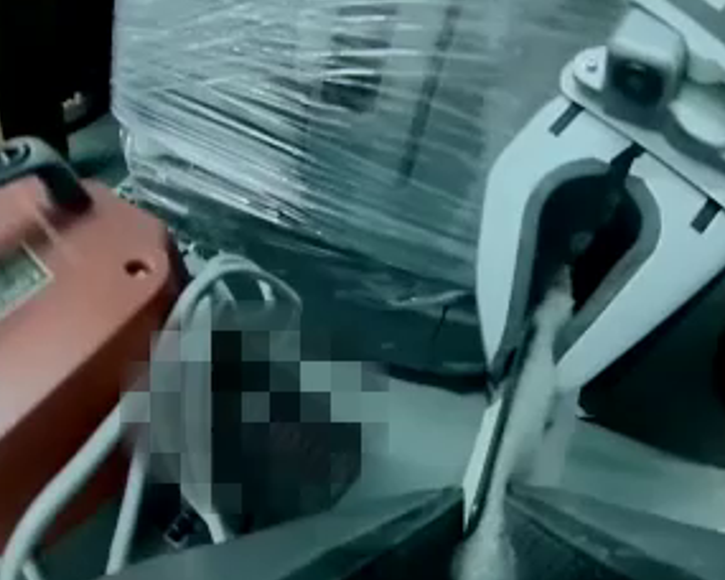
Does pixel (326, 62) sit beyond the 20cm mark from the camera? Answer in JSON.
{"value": true}
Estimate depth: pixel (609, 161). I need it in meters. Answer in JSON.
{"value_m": 0.117}
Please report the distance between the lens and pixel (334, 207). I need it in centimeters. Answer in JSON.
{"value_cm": 46.4}
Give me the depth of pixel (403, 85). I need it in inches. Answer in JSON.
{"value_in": 14.0}
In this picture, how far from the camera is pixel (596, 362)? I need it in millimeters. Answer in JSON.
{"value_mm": 119}
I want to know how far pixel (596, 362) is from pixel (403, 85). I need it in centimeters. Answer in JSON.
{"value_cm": 33.3}
